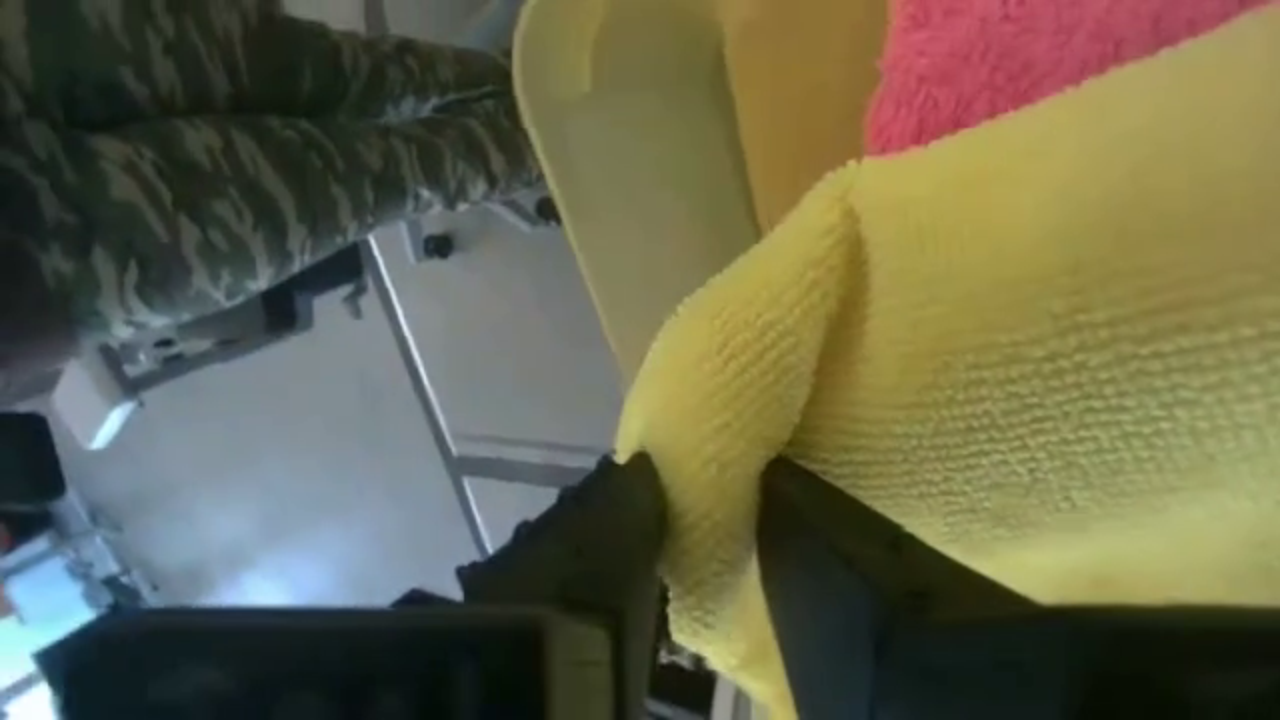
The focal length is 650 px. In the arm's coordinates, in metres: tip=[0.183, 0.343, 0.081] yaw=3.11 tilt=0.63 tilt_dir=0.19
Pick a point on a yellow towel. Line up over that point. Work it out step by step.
Yellow towel: at (1041, 341)
Going straight down, the gripper lands at: (705, 474)
Gap right in the image ≈ 0.040 m
Gap up in the image ≈ 0.028 m
Image right, in the arm's axes = (cos(yaw), sin(yaw)) = (cos(3.11), sin(3.11)) = (-1.000, 0.032)
Image up, in the arm's axes = (-sin(yaw), cos(yaw)) = (-0.032, -1.000)
Move = gap right * image right + gap up * image up = 0.040 * (-1.000, 0.032) + 0.028 * (-0.032, -1.000) = (-0.041, -0.027) m
Target = tip + move = (0.183, 0.343) + (-0.041, -0.027) = (0.142, 0.316) m
Length of the move = sqrt((-0.041)^2 + (-0.027)^2) = 0.049 m
Lined up before the move (within 0.02 m)? 0.049 >= 0.02, so no
